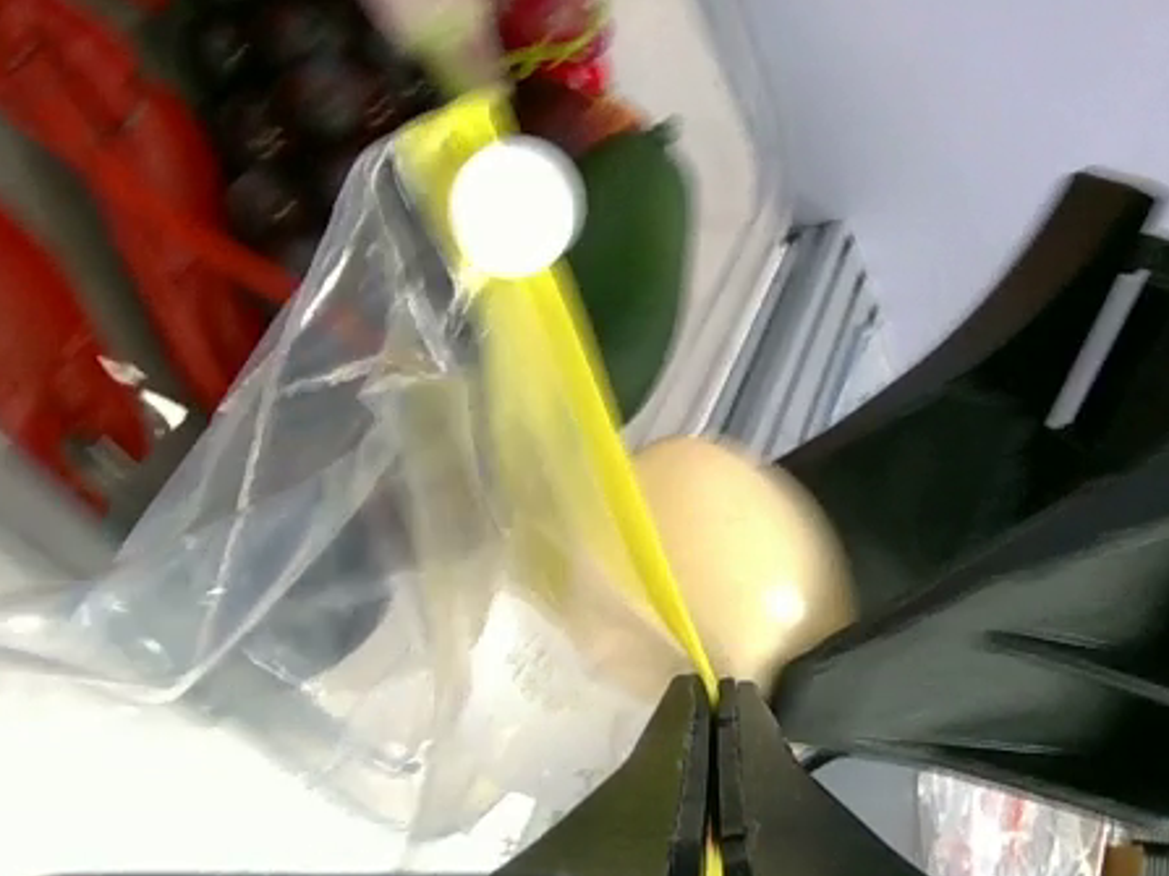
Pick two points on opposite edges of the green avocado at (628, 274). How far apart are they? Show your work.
True span: about 7.8 cm
Opposite edges: (628, 132), (628, 417)
Span in pixels = 417 - 132 = 285 px
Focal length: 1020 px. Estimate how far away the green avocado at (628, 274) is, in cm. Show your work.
Depth = focal length * true span / span in pixels = 1020 * 7.8 / 285 = 27.9 cm
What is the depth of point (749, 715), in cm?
12.4
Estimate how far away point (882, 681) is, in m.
0.157
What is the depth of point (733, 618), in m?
0.152
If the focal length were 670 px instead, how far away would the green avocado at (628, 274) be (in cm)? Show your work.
Depth = focal length * true span / span in pixels = 670 * 7.8 / 285 = 18.3 cm
